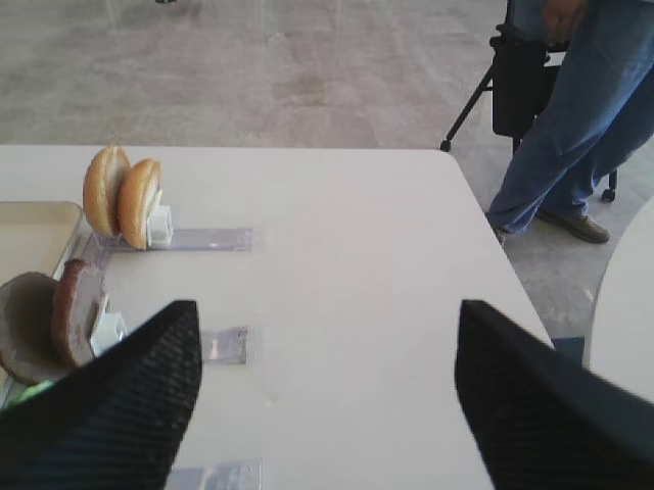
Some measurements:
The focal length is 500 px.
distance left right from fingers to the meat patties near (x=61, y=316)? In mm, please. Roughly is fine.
left by 190 millimeters

